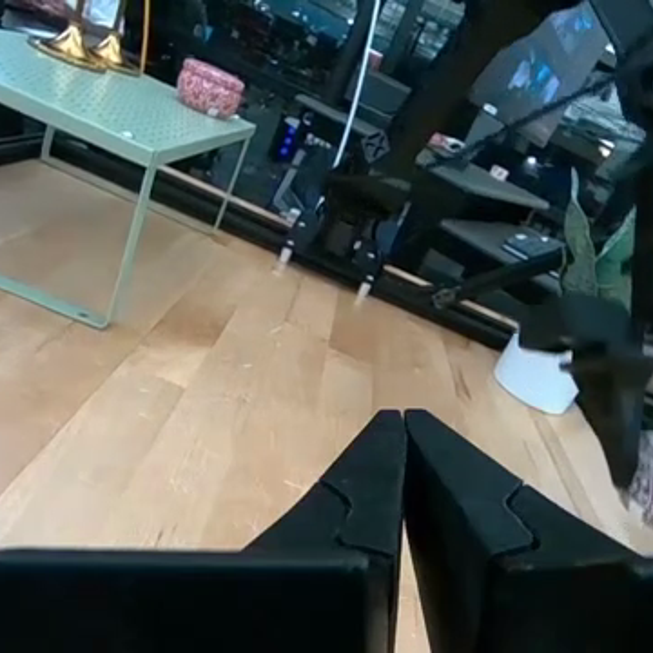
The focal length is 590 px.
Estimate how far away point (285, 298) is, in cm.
62.6
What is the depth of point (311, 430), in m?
0.425
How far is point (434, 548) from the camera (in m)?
0.080
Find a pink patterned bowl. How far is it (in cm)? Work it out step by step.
Location: (213, 87)
Edges: (178, 77), (240, 102)
Size in pixels = √((240 − 178)² + (102 − 77)²) = 67 px
True size ≈ 6.4 cm
Depth = focal length × true size / size in pixels = 590 × 6.4 / 67 = 56.4 cm
